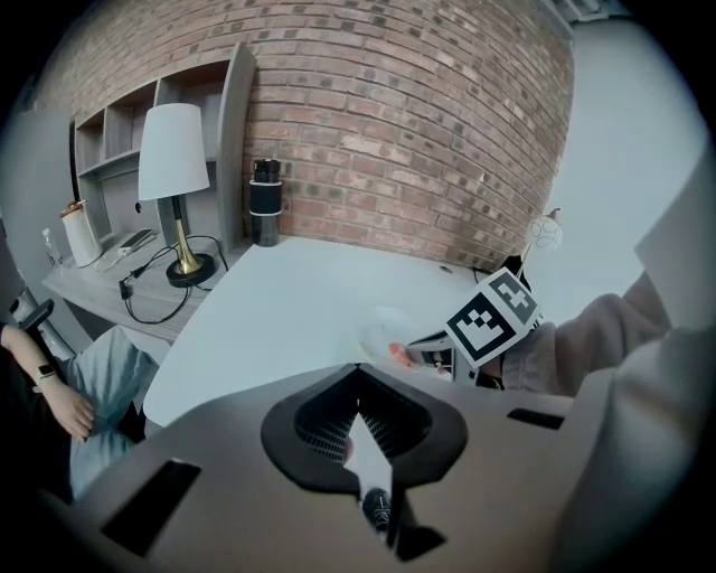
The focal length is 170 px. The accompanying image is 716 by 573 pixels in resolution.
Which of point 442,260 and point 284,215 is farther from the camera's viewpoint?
point 442,260

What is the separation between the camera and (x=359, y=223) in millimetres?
583

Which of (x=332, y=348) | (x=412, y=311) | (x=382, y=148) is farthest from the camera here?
(x=382, y=148)

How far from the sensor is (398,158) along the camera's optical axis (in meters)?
0.461

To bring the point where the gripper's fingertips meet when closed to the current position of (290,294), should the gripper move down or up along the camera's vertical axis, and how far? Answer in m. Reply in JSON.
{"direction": "up", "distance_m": 0.031}

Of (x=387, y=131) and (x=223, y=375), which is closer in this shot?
(x=223, y=375)

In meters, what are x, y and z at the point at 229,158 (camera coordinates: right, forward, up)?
(-0.341, 0.331, 0.342)

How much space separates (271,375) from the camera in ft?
0.676

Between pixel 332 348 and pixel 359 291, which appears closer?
pixel 332 348

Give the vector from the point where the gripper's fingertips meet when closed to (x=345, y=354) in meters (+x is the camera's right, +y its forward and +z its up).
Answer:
(-0.026, 0.153, -0.061)

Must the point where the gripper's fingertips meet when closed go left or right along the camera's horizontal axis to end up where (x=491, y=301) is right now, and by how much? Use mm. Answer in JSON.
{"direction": "right", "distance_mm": 122}

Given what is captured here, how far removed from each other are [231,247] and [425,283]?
0.628m

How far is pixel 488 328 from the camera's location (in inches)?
5.29

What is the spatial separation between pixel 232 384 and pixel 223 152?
0.508 metres

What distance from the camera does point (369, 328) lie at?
0.309 metres

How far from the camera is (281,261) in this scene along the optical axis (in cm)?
43.8

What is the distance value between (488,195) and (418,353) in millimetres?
717

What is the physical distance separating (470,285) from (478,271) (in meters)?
0.238

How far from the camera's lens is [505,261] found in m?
0.687

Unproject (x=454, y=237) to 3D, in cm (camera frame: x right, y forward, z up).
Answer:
(42.0, 64.9, 19.8)

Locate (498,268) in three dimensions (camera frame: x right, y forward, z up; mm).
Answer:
(786, 773, 89)

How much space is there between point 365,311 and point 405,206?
43.0 centimetres

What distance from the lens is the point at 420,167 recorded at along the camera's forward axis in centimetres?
48.0

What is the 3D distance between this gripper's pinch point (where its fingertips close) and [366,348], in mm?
167

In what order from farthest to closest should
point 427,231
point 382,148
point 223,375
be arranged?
point 427,231, point 382,148, point 223,375

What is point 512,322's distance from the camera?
4.62 inches

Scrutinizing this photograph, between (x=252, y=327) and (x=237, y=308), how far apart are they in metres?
0.058
